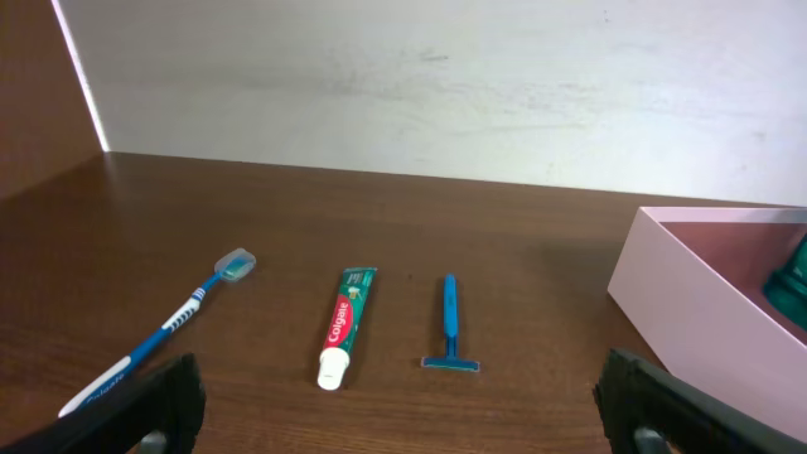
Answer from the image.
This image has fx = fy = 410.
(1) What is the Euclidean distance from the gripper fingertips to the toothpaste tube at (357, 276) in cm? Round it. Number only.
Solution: 29
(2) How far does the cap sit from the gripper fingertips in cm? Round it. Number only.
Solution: 21
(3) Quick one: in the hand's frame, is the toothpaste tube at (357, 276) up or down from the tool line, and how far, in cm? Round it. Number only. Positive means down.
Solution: 14
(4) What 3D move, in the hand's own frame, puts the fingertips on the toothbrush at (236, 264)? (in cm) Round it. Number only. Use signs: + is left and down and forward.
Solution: 16, 13, 26
